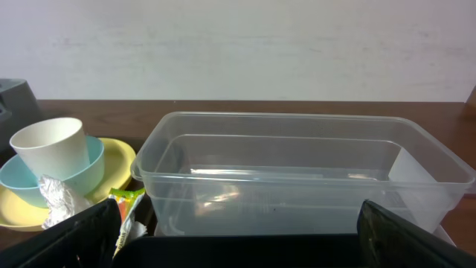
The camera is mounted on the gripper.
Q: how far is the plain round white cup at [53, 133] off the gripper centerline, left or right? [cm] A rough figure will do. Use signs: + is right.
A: -25
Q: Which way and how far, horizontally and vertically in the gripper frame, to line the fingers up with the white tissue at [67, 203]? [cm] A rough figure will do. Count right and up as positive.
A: (-18, -10)
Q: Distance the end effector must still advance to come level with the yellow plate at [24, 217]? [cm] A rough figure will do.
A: 15
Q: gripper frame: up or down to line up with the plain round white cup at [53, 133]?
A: down
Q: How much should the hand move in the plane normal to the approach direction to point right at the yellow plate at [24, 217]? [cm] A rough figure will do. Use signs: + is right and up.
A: (-26, -14)
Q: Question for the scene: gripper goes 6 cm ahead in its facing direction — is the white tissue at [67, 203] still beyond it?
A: yes
